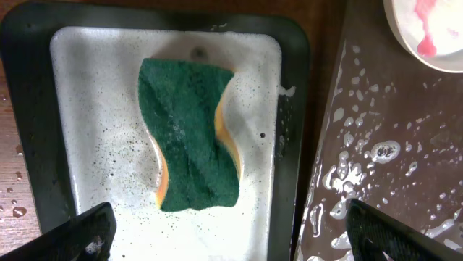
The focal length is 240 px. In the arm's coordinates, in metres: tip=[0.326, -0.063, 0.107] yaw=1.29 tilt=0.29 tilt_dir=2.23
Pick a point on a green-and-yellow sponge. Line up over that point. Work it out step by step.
Green-and-yellow sponge: pixel (192, 134)
Going straight down, the gripper lands at: (210, 148)
Offset right in the picture ≈ -0.014 m
Offset up in the picture ≈ 0.013 m
Picture right, in the arm's axes = (cos(yaw), sin(yaw)) = (cos(1.29), sin(1.29)) = (0.277, 0.961)
Picture up, in the arm's axes = (-sin(yaw), cos(yaw)) = (-0.961, 0.277)
Move = offset right × picture right + offset up × picture up = -0.014 × (0.277, 0.961) + 0.013 × (-0.961, 0.277) = (-0.016, -0.010) m
Goal = tip + move = (0.326, -0.063) + (-0.016, -0.010) = (0.310, -0.073) m
Length of the move = √((-0.016)² + (-0.010)²) = 0.019 m
Lined up to begin with (within 0.02 m)? 0.019 < 0.02, so yes
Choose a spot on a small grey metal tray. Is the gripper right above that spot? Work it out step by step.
Small grey metal tray: pixel (36, 43)
Going straight down, the gripper lands at: (210, 148)
Offset right in the picture ≈ -0.123 m
Offset up in the picture ≈ 0.076 m
Picture right, in the arm's axes = (cos(yaw), sin(yaw)) = (cos(1.29), sin(1.29)) = (0.277, 0.961)
Picture up, in the arm's axes = (-sin(yaw), cos(yaw)) = (-0.961, 0.277)
Move = offset right × picture right + offset up × picture up = -0.123 × (0.277, 0.961) + 0.076 × (-0.961, 0.277) = (-0.107, -0.097) m
Goal = tip + move = (0.326, -0.063) + (-0.107, -0.097) = (0.219, -0.160) m
Length of the move = √((-0.107)² + (-0.097)²) = 0.144 m
Lined up (within 0.02 m)? 0.144 ≥ 0.02, so no
